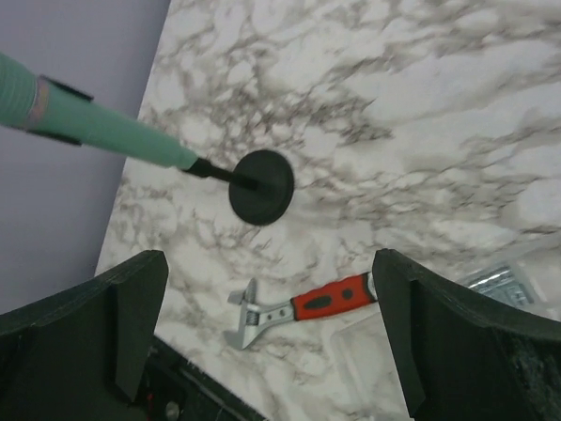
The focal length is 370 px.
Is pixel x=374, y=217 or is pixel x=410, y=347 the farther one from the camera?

pixel x=374, y=217

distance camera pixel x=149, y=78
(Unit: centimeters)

75.5 centimetres

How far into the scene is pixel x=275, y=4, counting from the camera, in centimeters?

57.3 centimetres

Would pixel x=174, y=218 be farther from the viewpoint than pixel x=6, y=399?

yep

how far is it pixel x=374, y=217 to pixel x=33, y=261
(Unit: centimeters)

66.4 centimetres

